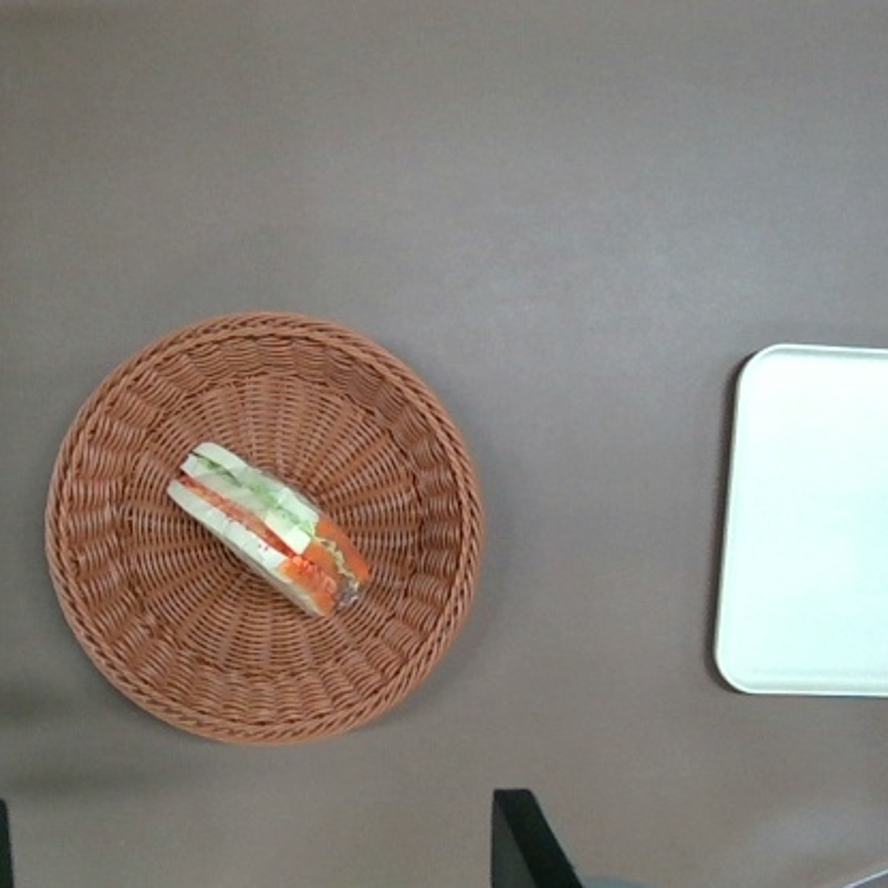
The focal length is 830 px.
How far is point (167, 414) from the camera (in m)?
0.589
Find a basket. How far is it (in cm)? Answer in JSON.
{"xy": [264, 675], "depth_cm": 60.7}
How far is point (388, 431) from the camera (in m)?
0.595
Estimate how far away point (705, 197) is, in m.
0.606
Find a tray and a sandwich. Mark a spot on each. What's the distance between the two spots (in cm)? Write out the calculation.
Tray: pixel (831, 538), depth ≈ 63.4 cm
Sandwich: pixel (270, 525), depth ≈ 50.1 cm
Gap across the image ≈ 41.5 cm
Depth gap = 63.4 − 50.1 = 13.3 cm
Distance = √(gap across the image² + depth gap²) = √(41.5² + 13.3²) = 43.6 cm
